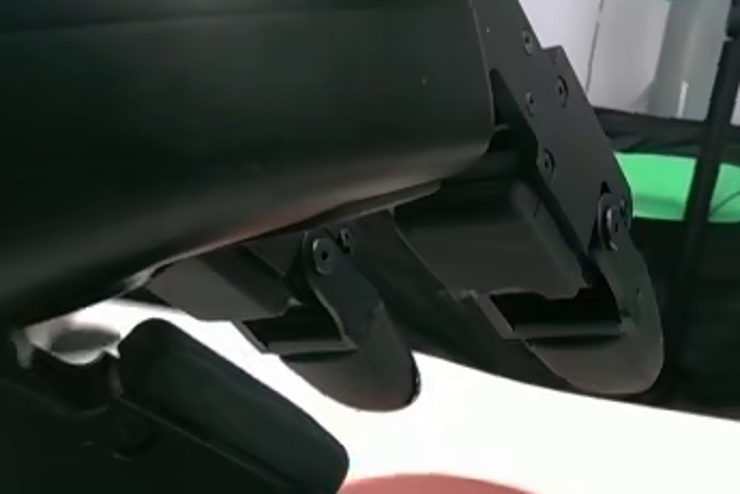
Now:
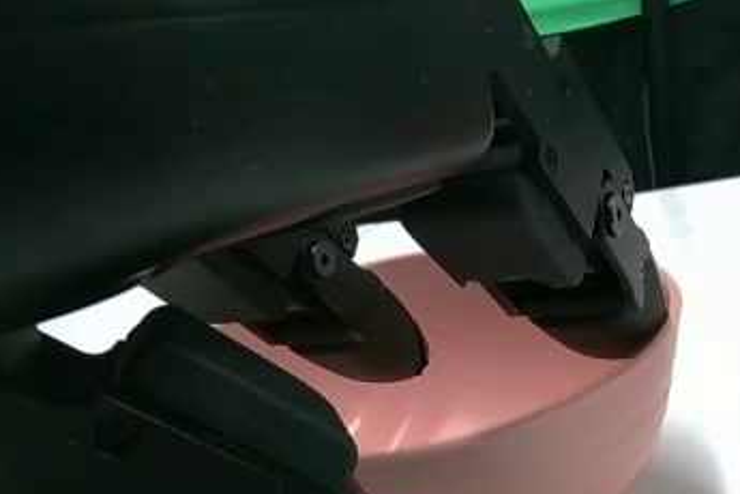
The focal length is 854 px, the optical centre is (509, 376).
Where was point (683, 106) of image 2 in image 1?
[691, 306]
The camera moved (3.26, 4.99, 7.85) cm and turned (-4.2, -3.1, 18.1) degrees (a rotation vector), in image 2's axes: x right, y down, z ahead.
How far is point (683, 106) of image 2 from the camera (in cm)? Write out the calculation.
Match in image 1: (691, 306)
Lens distortion: small
Corrected for the turn = (691, 306) rotated by (4.2, 3.1, -18.1) degrees = (700, 180)
Disparity in y = 180 - 106 = 74 px
Pixels from centre = 180 - 376 = -196 px
Depth = (focal length * move down - pixels from centre * move ahead) / disparity = (854 * 4.99 - (-196) * 7.85) / 74 = (4261.46 - (-1538.6)) / 74 = 5800.06 / 74 = 78.4 cm
